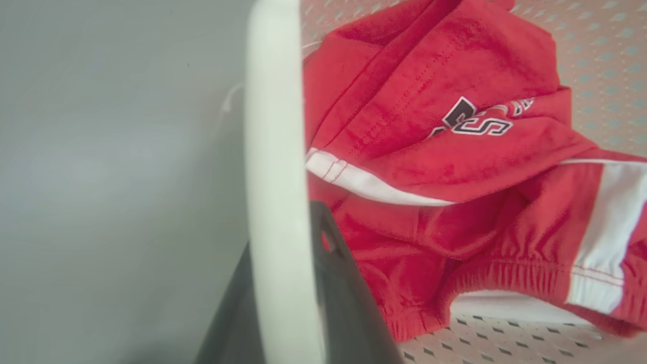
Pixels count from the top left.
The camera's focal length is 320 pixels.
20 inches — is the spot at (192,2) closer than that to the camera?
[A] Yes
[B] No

[A]

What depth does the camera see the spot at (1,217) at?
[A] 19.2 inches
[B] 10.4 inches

[B]

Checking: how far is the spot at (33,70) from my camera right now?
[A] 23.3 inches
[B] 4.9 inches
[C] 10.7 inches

[C]

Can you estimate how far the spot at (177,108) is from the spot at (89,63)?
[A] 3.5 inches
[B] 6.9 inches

[A]

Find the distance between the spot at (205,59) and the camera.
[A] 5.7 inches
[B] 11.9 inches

[B]

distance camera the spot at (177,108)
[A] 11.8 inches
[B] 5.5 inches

[A]

